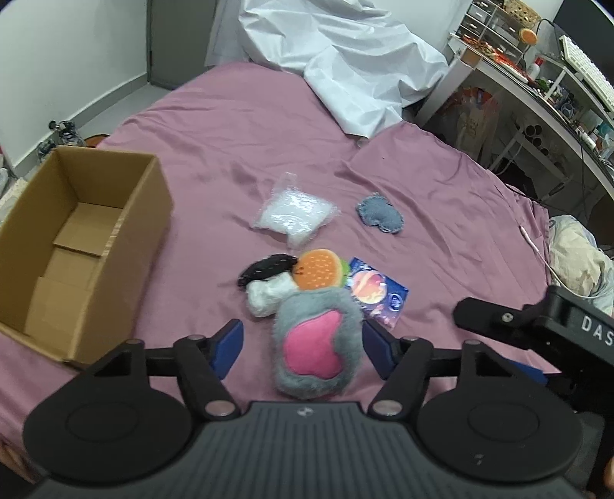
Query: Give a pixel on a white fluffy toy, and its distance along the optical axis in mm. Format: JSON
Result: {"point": [269, 294], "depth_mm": 230}
